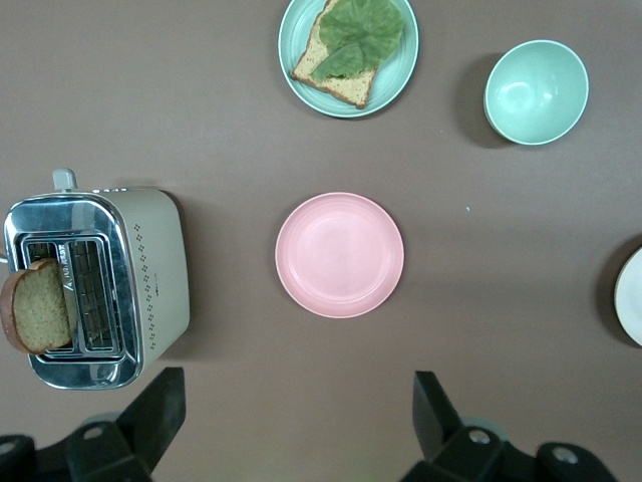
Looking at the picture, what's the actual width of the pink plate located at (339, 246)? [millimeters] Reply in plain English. I'd estimate 201 mm.
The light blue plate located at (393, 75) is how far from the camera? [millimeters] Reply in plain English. I'd estimate 563 mm.
